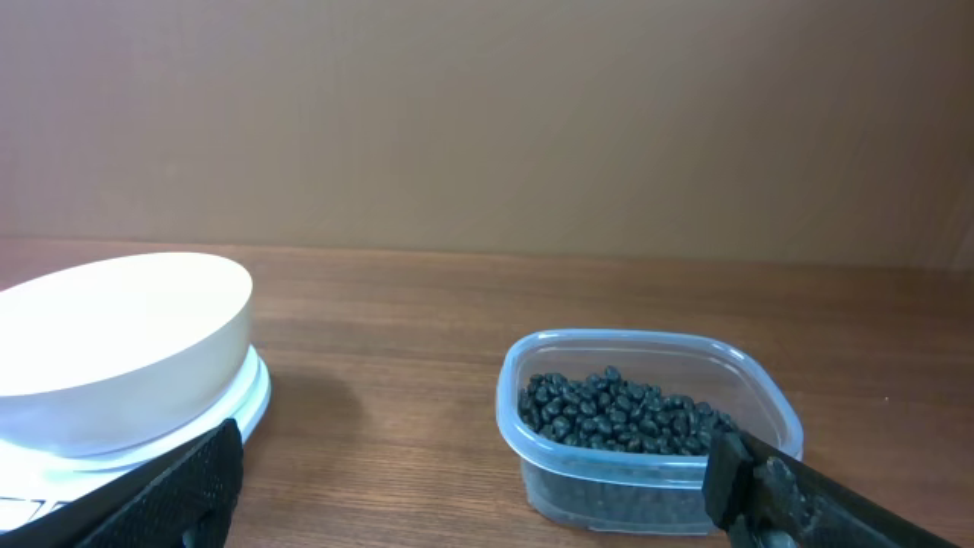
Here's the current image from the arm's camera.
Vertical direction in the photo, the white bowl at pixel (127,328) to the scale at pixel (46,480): down.
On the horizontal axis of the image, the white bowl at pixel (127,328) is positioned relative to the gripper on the left.
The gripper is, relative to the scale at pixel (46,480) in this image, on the right.
